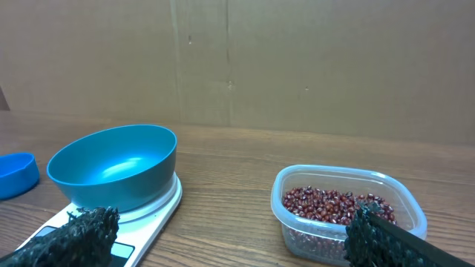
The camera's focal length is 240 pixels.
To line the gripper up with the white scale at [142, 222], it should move 125 mm left and 170 mm down.
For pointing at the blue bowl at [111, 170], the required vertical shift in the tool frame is down.
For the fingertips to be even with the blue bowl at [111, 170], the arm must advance 261 mm.
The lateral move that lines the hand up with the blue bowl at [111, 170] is 207 mm left.
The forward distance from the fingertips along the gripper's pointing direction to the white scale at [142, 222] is 168 mm.
